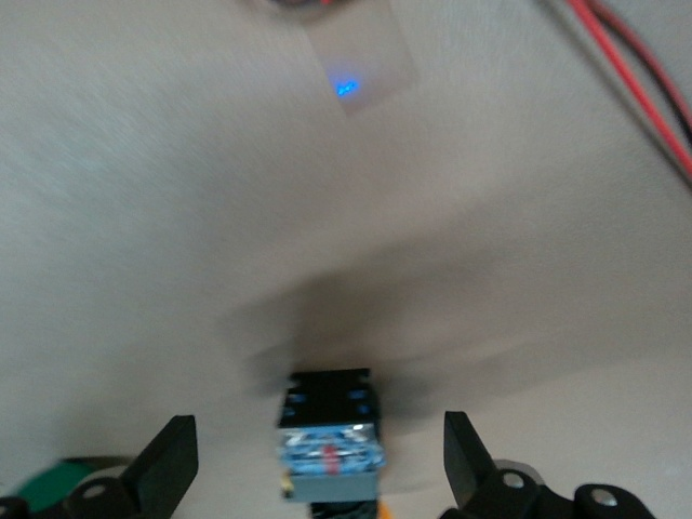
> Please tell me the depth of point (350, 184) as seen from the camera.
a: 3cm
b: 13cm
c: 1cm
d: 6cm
b: 13cm
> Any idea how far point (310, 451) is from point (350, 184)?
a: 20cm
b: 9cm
b: 9cm
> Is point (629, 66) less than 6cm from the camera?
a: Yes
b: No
b: No
